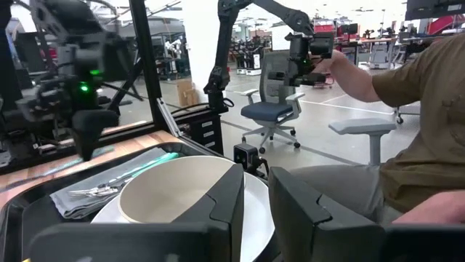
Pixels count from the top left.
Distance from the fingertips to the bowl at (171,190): 31.5 cm.
